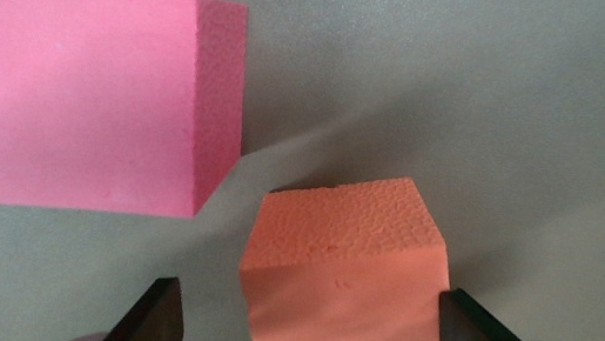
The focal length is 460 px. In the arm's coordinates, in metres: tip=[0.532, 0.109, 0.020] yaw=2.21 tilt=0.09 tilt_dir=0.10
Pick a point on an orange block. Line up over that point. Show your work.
Orange block: at (344, 279)
Where the gripper would land: (315, 281)
Gap right in the picture: about 0.012 m
Gap up in the picture: about 0.019 m
Picture right, in the arm's axes = (cos(yaw), sin(yaw)) = (cos(2.21), sin(2.21)) = (-0.597, 0.803)
Picture up, in the arm's axes = (-sin(yaw), cos(yaw)) = (-0.803, -0.597)
Move = gap right * picture right + gap up * picture up = 0.012 * (-0.597, 0.803) + 0.019 * (-0.803, -0.597) = (-0.022, -0.002) m
New position = tip + move = (0.532, 0.109) + (-0.022, -0.002) = (0.510, 0.107) m
Length of the move = sqrt((-0.022)^2 + (-0.002)^2) = 0.022 m
Lined up before the move (within 0.02 m)? 0.022 >= 0.02, so no
